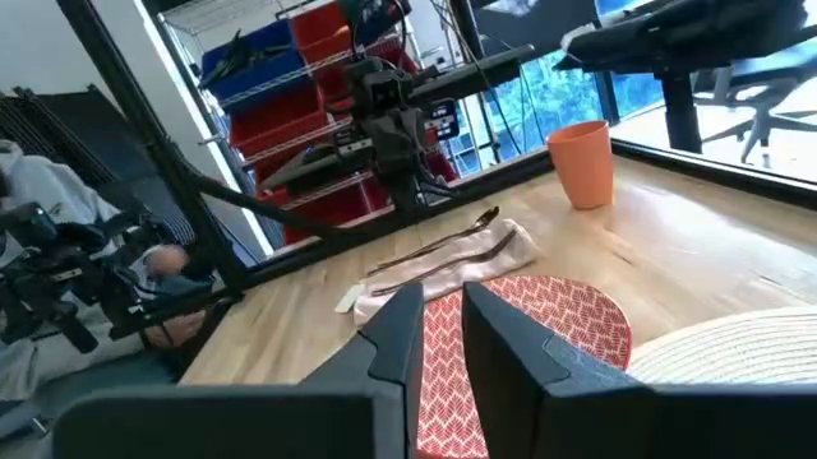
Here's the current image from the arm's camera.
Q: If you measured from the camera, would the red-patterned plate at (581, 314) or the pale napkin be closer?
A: The red-patterned plate.
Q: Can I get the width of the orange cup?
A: ~6.8 centimeters.
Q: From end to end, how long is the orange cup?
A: ~12.2 centimeters.
